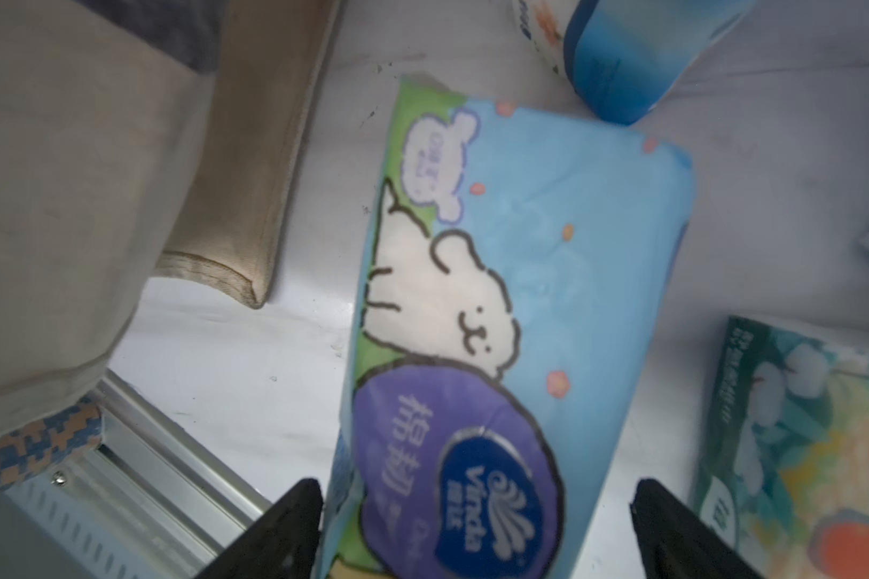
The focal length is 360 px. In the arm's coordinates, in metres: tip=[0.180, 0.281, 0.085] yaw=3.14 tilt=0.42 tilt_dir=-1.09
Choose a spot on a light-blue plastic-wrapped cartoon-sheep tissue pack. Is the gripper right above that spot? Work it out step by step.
Light-blue plastic-wrapped cartoon-sheep tissue pack: pixel (529, 241)
Spot straight below the gripper: (478, 503)
Error right in the image ≈ 0.014 m
Error up in the image ≈ 0.062 m
Image right, in the arm's axes = (cos(yaw), sin(yaw)) = (cos(3.14), sin(3.14)) = (-1.000, 0.002)
Image up, in the arm's axes = (-sin(yaw), cos(yaw)) = (-0.002, -1.000)
Move = error right × image right + error up × image up = 0.014 × (-1.000, 0.002) + 0.062 × (-0.002, -1.000) = (-0.014, -0.062) m
Goal = tip + move = (0.180, 0.281) + (-0.014, -0.062) = (0.166, 0.219) m
Length of the move = √((-0.014)² + (-0.062)²) = 0.064 m
Lined up (within 0.02 m)? 0.064 ≥ 0.02, so no
